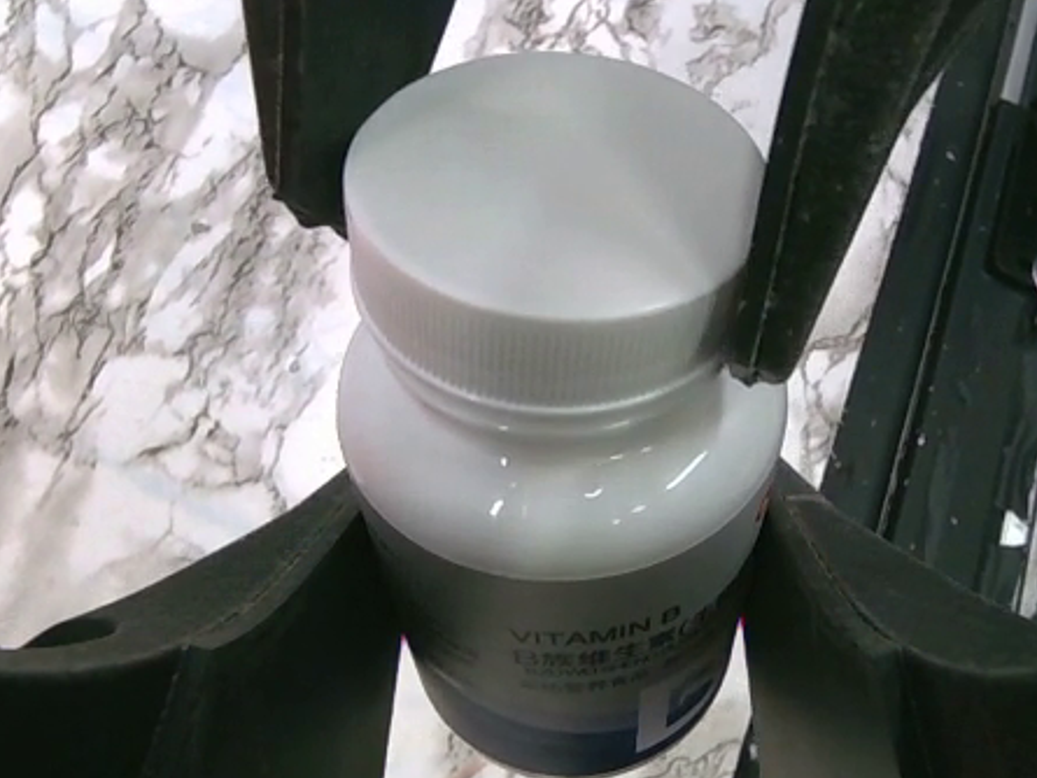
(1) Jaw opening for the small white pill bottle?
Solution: 0.048 metres
